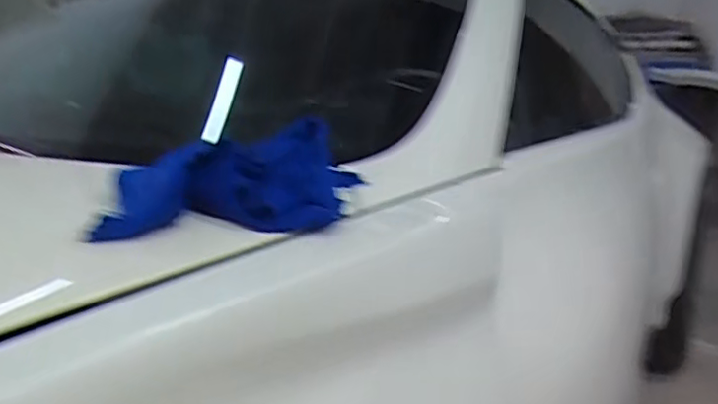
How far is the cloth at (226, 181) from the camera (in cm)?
52.6
